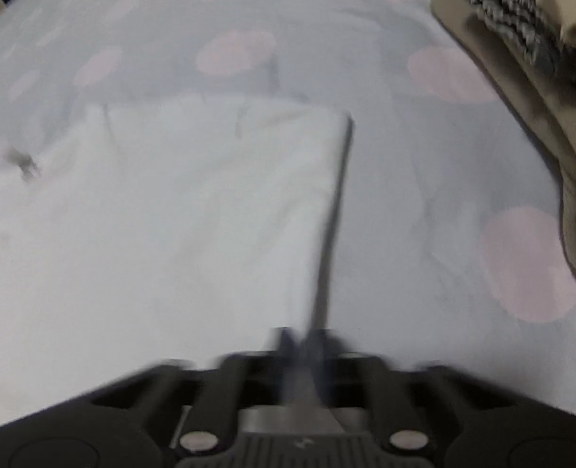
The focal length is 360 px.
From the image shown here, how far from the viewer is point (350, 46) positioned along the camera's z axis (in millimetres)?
258

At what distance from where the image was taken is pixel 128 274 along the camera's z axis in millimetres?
202

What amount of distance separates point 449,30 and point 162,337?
12.35 inches

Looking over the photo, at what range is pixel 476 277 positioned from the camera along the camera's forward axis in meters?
0.169

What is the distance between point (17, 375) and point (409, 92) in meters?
0.357

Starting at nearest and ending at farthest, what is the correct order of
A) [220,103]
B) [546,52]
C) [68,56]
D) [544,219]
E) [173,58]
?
[546,52], [544,219], [220,103], [173,58], [68,56]

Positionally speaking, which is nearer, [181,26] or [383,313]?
[383,313]

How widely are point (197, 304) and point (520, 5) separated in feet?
0.867

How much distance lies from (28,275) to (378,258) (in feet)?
0.850

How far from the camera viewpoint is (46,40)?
1.462 feet

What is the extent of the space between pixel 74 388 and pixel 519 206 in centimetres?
29.9

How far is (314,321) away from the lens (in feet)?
0.583

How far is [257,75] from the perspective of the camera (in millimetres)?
261

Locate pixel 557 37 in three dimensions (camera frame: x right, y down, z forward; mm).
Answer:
(144, -112, 130)

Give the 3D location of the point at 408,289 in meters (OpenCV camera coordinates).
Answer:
(0.062, 0.028, 0.175)

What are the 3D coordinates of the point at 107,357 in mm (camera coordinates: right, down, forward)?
(-110, 72, 185)

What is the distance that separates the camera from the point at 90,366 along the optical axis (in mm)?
186

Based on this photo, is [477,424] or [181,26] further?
[181,26]

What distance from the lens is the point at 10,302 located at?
22.0cm

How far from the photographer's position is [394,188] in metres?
0.200

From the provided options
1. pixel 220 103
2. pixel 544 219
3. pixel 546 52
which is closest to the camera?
pixel 546 52

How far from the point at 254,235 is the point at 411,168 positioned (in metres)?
0.101
